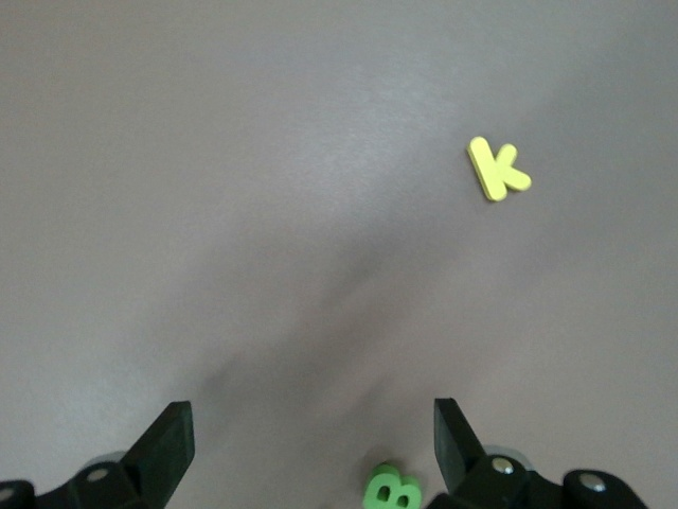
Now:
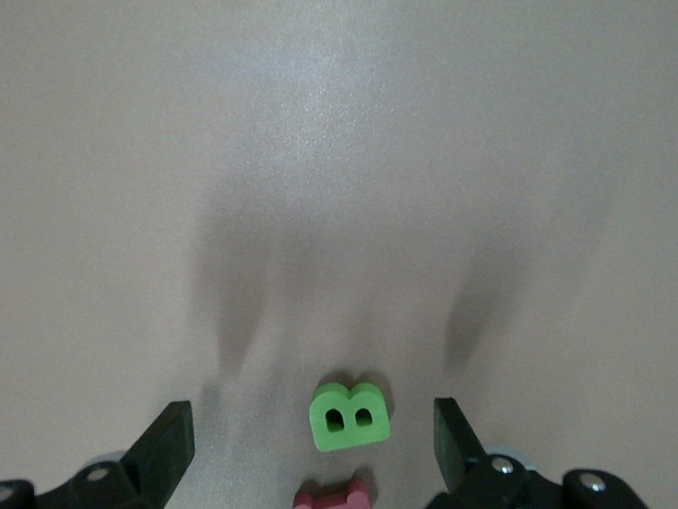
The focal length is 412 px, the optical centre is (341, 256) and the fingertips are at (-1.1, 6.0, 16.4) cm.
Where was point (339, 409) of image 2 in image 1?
[390, 488]
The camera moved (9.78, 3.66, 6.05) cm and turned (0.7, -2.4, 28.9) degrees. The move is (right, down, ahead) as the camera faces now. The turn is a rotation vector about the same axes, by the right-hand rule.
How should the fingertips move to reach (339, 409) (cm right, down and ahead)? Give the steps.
In image 1: (390, 488)
Lens distortion: small
Corrected for the turn = (390, 488) rotated by (-0.7, 2.4, -28.9) degrees = (517, 439)
Disparity in x = 517 - 339 = 178 px
Pixels from centre = 517 - 341 = 176 px
Depth = (focal length * move right - pixels from centre * move ahead) / disparity = (412 * 9.78 - 176 * 6.05) / 178 = (4029.36 - 1064.8) / 178 = 2964.56 / 178 = 16.7 cm
Right of the camera = (x - centre x) * depth / focal length = (339 - 341) * 16.7 / 412 = -0.1 cm
Down from the camera = (y - centre y) * depth / focal length = (409 - 256) * 16.7 / 412 = 6.2 cm
Offset = (right, down, depth) - fingertips = (-0.1, 6.2, 16.7) - (-1.1, 6.0, 16.4) = (1.0, 0.2, 0.3) cm
Between the fingers? yes
